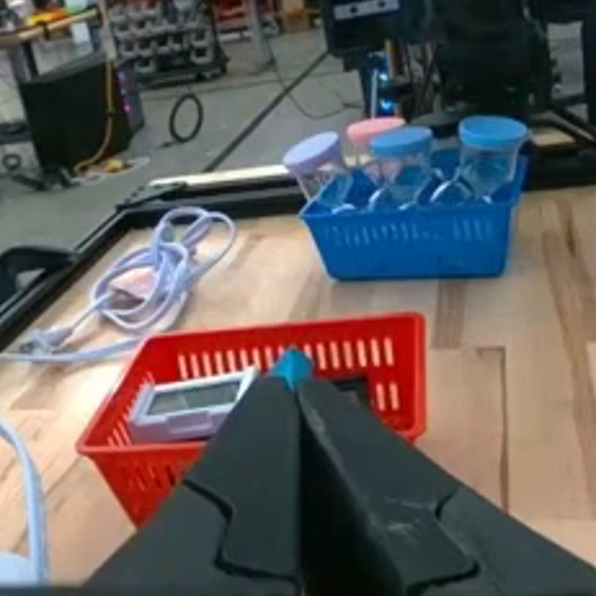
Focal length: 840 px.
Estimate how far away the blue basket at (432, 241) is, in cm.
59.1
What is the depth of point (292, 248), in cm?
71.2
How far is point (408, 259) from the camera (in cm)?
59.9
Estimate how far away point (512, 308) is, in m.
0.53
